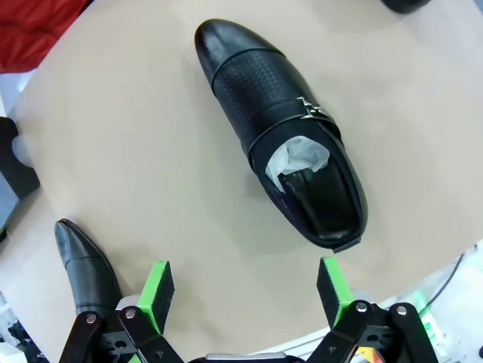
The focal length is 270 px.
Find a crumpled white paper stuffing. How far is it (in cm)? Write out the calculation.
Position in the image: (298, 159)
Opposite edges: (268, 177), (320, 144)
Apparent size = √((320 - 268)² + (177 - 144)²) = 62 px
Physical size ≈ 5.2 cm
Distance from the camera = focal length × physical size / apparent size = 270 × 5.2 / 62 = 22.6 cm
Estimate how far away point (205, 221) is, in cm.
33.7
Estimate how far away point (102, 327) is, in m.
0.085
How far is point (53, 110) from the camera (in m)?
0.363
